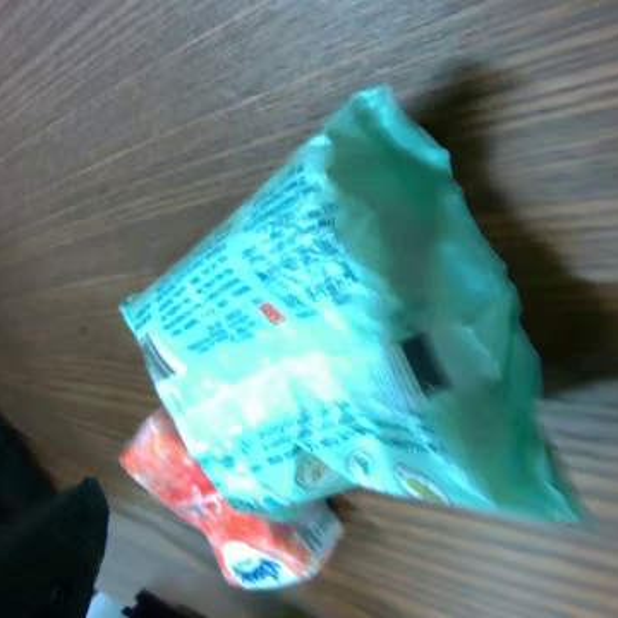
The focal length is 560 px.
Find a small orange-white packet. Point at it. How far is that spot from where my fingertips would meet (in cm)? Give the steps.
Where the fingertips would meet: at (373, 511), depth ≈ 9.5 cm
Small orange-white packet: at (270, 555), depth ≈ 17.9 cm
Forward = object depth − fingertip depth = 17.9 − 9.5 = 8.4 cm
Right of the fingertips ≈ -3.3 cm
Down from the fingertips ≈ 4.5 cm
Straight-line distance = √(forward² + right² + down²) = √(8.4² + (-3.3)² + 4.5²) = 10.1 cm
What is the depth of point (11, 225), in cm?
22.0
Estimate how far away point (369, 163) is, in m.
0.092
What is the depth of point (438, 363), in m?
0.095
